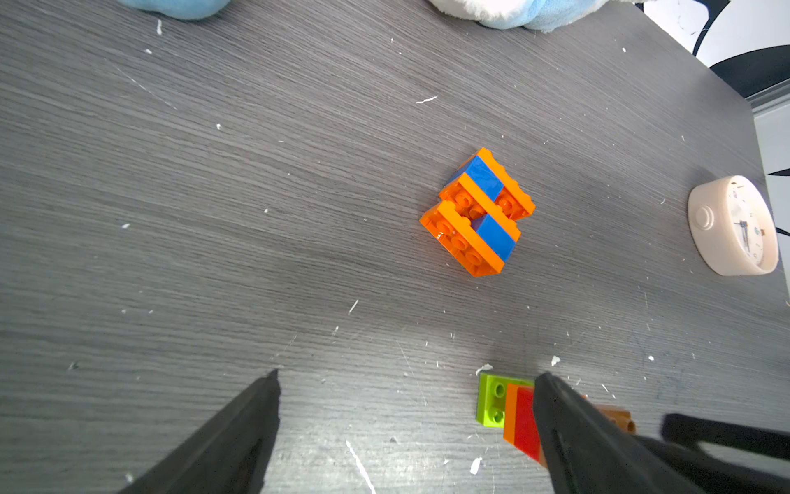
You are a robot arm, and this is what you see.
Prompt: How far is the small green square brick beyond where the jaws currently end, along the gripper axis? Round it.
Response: 7cm

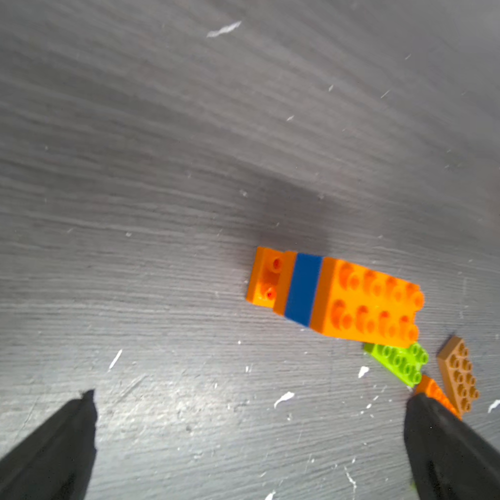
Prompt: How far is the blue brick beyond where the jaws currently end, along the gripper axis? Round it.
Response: 7cm

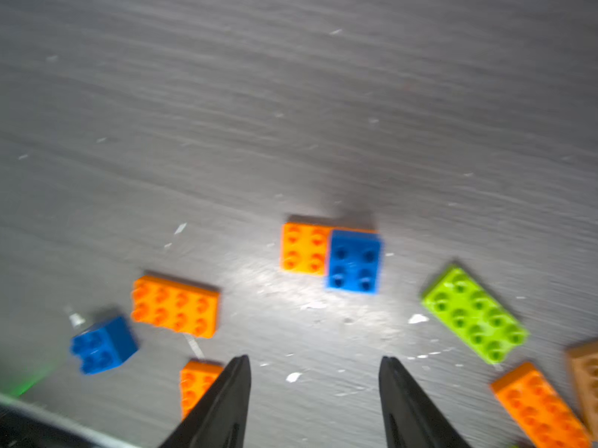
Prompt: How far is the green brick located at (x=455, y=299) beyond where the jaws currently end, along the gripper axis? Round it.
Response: 6cm

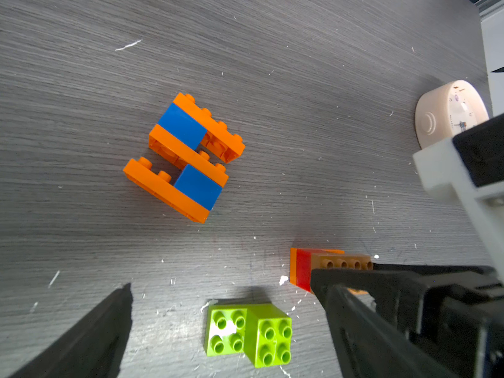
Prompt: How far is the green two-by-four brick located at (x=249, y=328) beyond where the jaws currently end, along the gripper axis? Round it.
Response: 4cm

